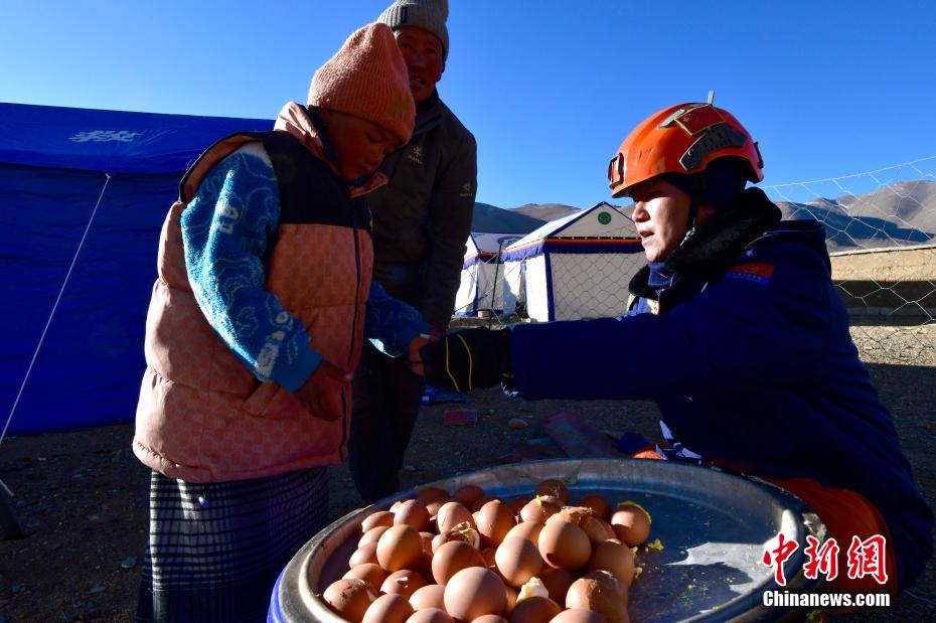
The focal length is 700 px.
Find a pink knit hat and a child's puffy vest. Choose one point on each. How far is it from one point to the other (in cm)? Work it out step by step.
Pink knit hat: at (367, 82), depth ≈ 124.1 cm
Child's puffy vest: at (203, 366), depth ≈ 113.1 cm
Gap in the image plane ≈ 55.3 cm
Depth gap = 124.1 - 113.1 = 11.0 cm
Straight-line distance = sqrt(gap in the image plane^2 + depth gap^2) = sqrt(55.3^2 + 11.0^2) = 56.4 cm
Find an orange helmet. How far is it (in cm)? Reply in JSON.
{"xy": [682, 145], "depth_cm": 133.6}
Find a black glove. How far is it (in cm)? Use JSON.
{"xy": [468, 359], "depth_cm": 120.5}
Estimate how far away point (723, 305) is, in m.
1.14
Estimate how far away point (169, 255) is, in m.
1.15
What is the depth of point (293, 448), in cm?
121.2
